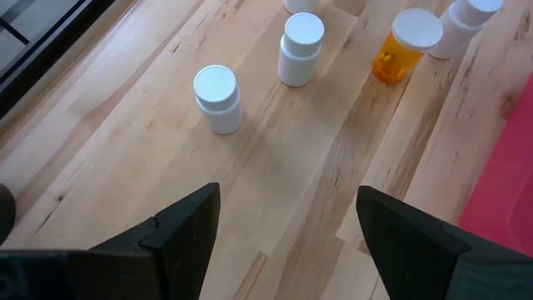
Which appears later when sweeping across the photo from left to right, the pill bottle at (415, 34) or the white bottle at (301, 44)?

the pill bottle

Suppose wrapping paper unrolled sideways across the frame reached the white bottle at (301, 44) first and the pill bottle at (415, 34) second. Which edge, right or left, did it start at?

left

